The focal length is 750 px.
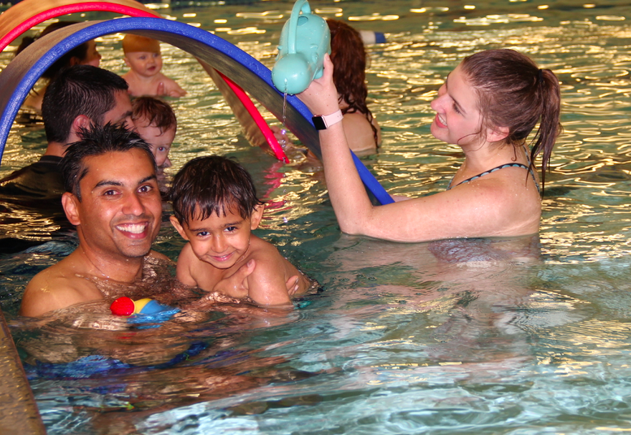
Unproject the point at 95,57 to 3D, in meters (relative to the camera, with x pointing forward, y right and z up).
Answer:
(6.05, -1.79, 1.30)

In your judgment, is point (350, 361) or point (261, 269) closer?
point (350, 361)

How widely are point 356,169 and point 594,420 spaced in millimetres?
1594

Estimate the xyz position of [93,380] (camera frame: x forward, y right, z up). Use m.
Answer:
(2.33, -0.70, -0.51)

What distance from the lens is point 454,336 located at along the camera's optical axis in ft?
8.51

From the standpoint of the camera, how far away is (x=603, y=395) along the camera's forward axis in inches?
85.1

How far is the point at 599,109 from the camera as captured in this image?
6348 mm

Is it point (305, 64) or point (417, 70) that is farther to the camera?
point (417, 70)

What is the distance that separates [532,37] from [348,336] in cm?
777

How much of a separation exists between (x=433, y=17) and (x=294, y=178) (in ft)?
22.5

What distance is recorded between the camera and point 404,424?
206 centimetres

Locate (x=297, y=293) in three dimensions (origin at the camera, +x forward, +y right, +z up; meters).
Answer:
(3.17, -0.07, -0.32)

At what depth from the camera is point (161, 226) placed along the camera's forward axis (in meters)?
4.10

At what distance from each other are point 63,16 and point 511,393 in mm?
11627

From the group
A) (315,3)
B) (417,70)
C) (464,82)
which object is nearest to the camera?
(464,82)

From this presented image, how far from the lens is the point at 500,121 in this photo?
3173 mm

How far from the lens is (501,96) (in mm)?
3122

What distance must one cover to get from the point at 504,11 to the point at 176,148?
23.8ft

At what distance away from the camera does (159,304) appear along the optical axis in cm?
286

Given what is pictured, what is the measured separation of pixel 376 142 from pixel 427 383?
3.42 m

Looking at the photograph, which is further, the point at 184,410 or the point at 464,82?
the point at 464,82

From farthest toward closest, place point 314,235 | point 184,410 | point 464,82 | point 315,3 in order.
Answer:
point 315,3 → point 314,235 → point 464,82 → point 184,410

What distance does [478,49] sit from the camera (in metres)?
8.75
